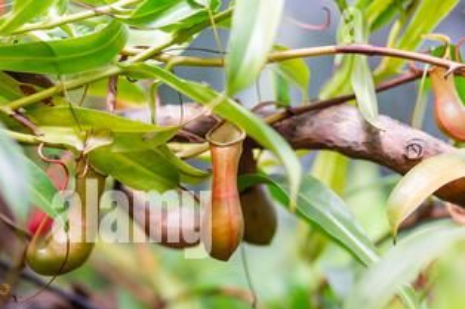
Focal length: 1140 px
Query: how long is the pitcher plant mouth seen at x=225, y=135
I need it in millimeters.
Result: Approx. 30 mm
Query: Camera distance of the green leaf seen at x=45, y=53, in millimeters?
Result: Approx. 903 mm
